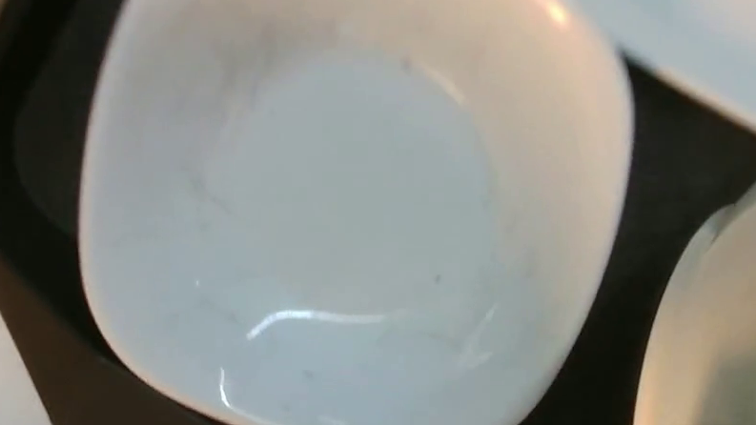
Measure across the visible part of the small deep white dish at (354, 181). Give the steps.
Real span ≈ 12.6 cm
Opposite edges: (91, 118), (609, 252)
Apparent span = √((609 − 91)² + (252 − 118)²) = 535 px
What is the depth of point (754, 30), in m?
0.211
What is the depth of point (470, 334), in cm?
22.8
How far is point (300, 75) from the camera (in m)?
0.219
